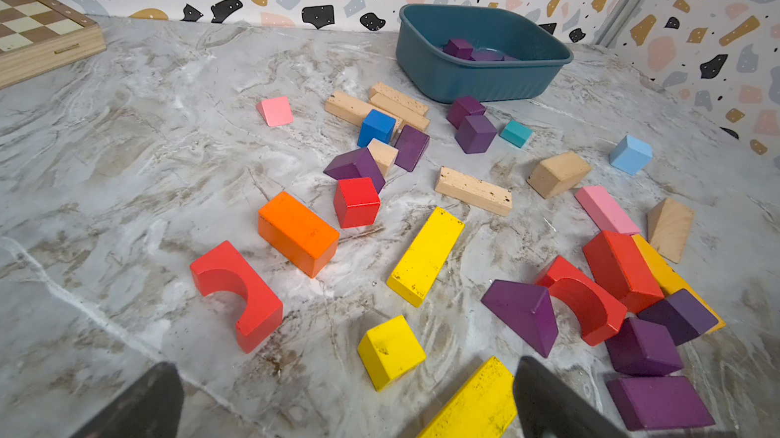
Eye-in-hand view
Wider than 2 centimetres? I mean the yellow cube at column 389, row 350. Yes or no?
yes
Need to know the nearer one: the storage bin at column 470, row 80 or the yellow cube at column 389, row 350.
the yellow cube
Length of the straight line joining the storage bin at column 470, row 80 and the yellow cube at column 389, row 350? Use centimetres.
roughly 34.1 centimetres
